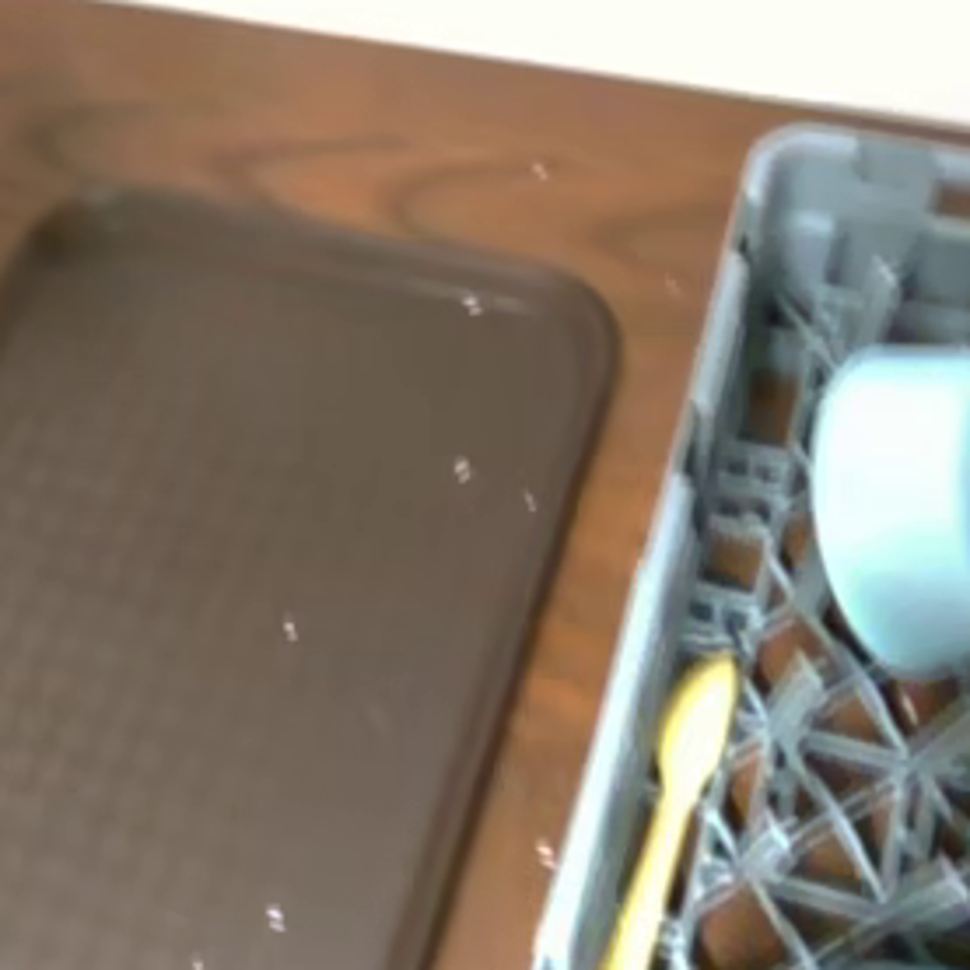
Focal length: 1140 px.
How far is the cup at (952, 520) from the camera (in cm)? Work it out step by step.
Actual size ~ 10.4 cm
Endpoints: (952, 351), (952, 667)
Size in pixels = 667 - 351 = 316 px
Depth = focal length * actual size / size in pixels = 1140 * 10.4 / 316 = 37.5 cm
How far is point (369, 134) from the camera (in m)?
0.587
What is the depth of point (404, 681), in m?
0.459
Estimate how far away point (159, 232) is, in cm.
56.7
